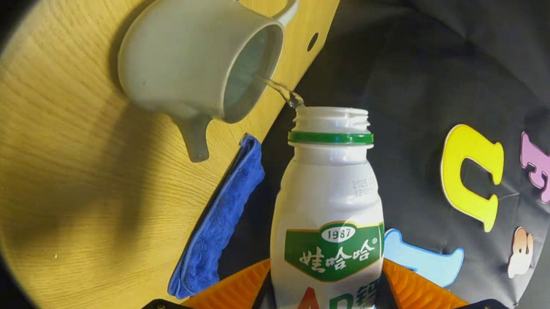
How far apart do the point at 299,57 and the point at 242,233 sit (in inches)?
17.54

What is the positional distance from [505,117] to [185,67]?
91.2cm

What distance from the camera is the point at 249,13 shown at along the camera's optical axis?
8.9 cm

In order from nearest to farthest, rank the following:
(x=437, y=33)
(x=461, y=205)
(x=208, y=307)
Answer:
1. (x=208, y=307)
2. (x=461, y=205)
3. (x=437, y=33)

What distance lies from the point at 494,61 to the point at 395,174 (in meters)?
0.651

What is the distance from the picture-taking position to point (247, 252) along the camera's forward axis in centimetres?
45.6

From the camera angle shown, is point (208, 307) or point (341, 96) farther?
point (341, 96)

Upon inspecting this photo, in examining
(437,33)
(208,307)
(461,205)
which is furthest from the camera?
(437,33)

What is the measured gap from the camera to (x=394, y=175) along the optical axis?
470mm

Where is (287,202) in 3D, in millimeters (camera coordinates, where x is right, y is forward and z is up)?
(5, 96, -23)

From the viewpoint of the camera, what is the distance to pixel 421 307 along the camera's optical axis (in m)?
0.062

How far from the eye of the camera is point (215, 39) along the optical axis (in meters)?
0.084

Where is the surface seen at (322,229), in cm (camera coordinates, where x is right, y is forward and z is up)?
(1.8, 8.5, -3.3)

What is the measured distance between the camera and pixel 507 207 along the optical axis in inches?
16.59

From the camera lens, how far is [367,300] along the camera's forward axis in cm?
9.0

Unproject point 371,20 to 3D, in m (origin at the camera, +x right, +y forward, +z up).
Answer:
(0.278, 0.583, 0.489)

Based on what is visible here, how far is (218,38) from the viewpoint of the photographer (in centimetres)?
8.4

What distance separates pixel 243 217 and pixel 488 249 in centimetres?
67.0

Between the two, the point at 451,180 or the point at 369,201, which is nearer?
the point at 369,201

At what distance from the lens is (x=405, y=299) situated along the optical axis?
0.072 metres

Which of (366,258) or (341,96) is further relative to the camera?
(341,96)

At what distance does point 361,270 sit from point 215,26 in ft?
0.445

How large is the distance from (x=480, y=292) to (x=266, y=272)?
2.416 ft
